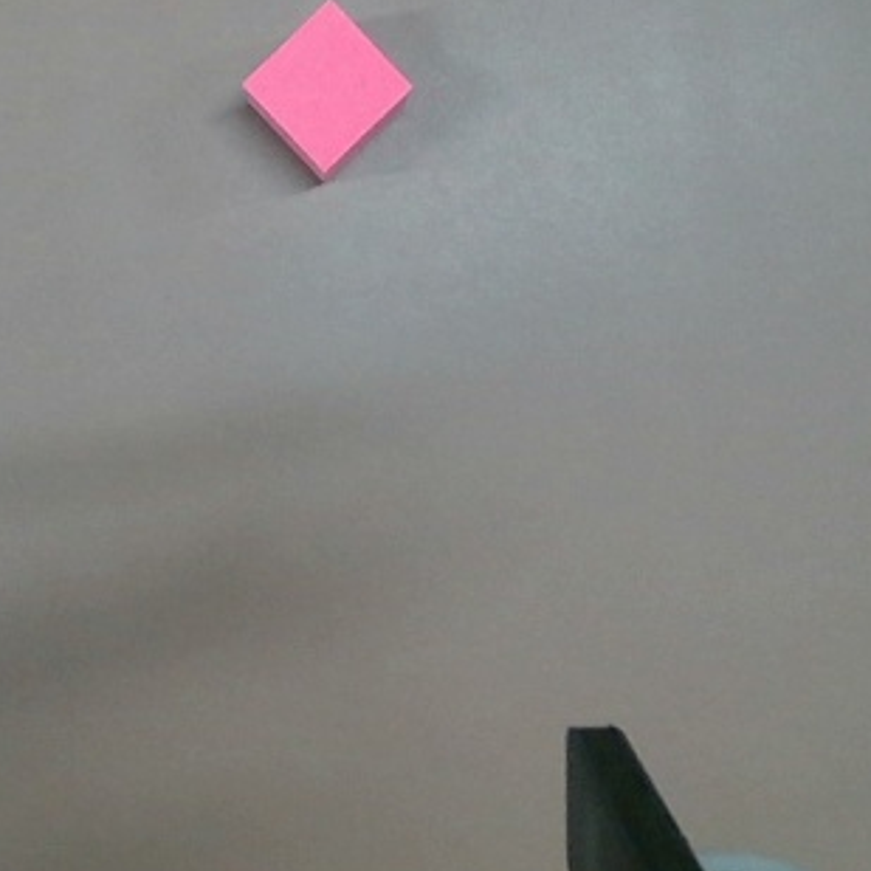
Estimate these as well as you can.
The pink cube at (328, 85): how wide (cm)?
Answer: Maybe 6 centimeters.
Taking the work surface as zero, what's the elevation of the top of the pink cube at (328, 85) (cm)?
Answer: Its top is 6 centimeters up.
